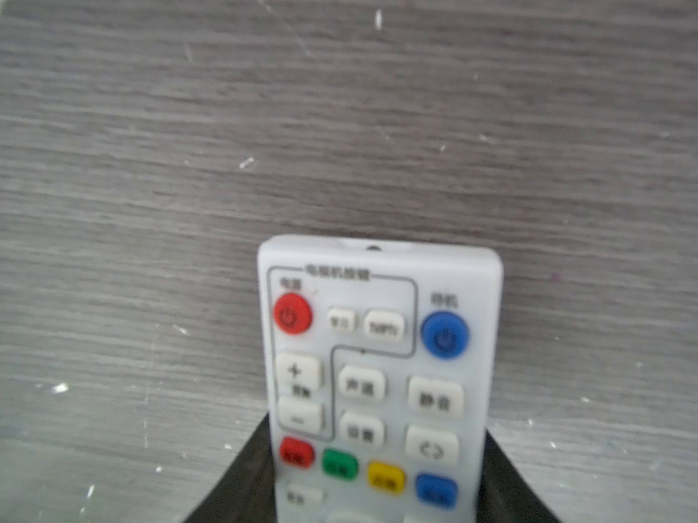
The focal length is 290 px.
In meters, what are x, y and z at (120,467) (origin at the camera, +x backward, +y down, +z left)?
(-0.133, 0.081, 0.095)

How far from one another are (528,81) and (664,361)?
0.084m

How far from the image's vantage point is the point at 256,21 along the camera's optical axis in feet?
0.204

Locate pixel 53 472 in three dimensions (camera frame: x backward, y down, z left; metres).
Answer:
(-0.141, 0.086, 0.128)

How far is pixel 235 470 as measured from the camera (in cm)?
6.6

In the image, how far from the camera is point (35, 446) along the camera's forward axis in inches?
5.31

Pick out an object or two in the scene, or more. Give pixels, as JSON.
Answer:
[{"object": "remote control", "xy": [382, 358]}]

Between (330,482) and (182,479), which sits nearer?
(330,482)

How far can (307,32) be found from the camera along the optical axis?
2.42 inches

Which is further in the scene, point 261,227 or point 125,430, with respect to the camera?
point 125,430

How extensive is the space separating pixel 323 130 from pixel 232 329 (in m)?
0.064

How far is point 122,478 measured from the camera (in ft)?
0.446

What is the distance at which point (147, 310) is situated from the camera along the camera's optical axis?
0.098m

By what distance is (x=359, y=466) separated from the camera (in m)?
0.067

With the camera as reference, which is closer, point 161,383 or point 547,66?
point 547,66

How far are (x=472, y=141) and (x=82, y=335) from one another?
134mm

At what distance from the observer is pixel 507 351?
84 mm
